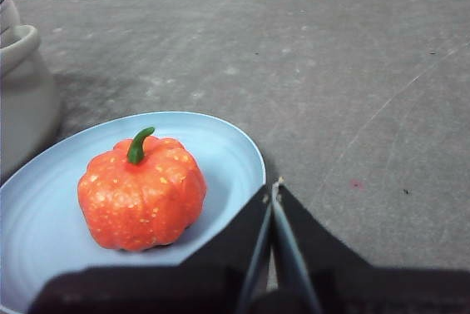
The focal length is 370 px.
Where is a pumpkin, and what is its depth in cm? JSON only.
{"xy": [141, 189], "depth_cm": 22.7}
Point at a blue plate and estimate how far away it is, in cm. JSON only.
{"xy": [48, 242], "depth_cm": 26.3}
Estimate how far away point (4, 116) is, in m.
0.277
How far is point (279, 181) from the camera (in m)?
0.289
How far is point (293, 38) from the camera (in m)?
0.534
